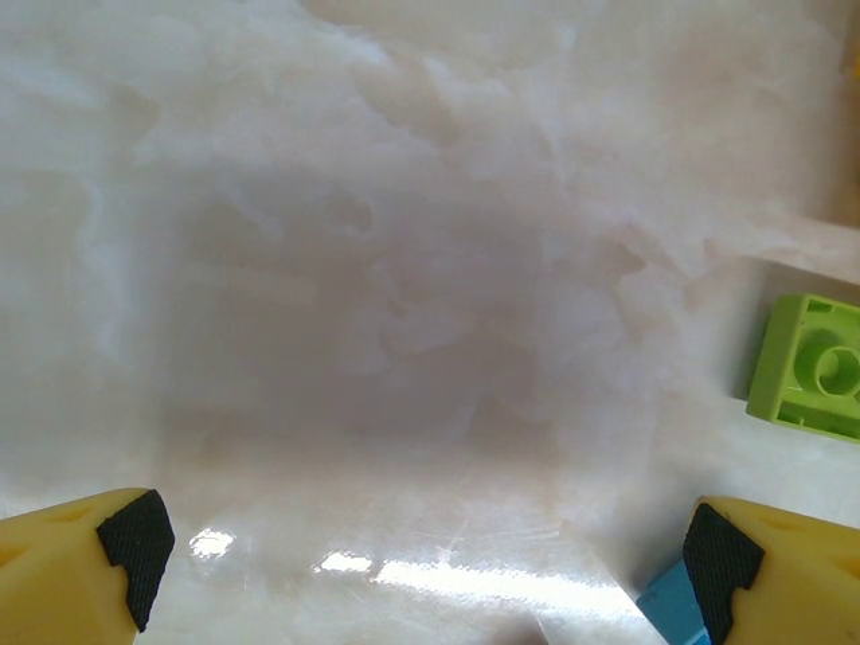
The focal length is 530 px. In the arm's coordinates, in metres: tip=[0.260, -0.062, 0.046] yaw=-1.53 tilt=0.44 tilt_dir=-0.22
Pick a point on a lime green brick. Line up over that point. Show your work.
Lime green brick: pixel (804, 389)
Going straight down, the gripper lands at: (406, 462)
Gap right in the picture: about 0.096 m
Gap up in the picture: about 0.019 m
Picture right, in the arm's axes = (cos(yaw), sin(yaw)) = (cos(-1.53), sin(-1.53)) = (0.041, -0.999)
Picture up, in the arm's axes = (-sin(yaw), cos(yaw)) = (0.999, 0.041)
Move = gap right * picture right + gap up * picture up = 0.096 * (0.041, -0.999) + 0.019 * (0.999, 0.041) = (0.023, -0.095) m
Target = tip + move = (0.260, -0.062) + (0.023, -0.095) = (0.283, -0.157) m
Distance to move = sqrt(0.023^2 + (-0.095)^2) = 0.098 m
Lined up before the move (within 0.02 m)? 0.098 >= 0.02, so no
